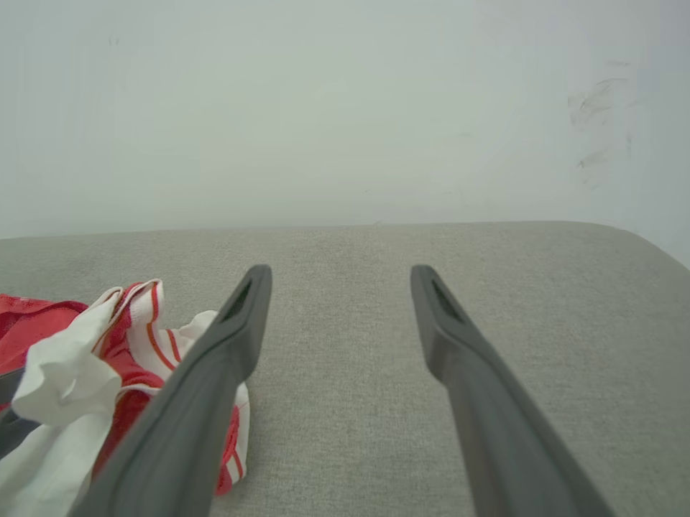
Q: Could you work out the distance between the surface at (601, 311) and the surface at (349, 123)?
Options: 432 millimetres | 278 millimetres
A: 432 millimetres
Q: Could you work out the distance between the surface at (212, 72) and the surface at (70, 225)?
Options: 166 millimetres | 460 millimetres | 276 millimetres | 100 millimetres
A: 460 millimetres
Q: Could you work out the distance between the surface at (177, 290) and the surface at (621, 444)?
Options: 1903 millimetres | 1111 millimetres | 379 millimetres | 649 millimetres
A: 379 millimetres
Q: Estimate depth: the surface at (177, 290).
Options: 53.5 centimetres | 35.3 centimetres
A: 35.3 centimetres
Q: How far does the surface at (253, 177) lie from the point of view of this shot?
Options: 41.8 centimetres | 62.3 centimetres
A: 62.3 centimetres
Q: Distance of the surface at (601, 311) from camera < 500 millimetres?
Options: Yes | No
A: Yes
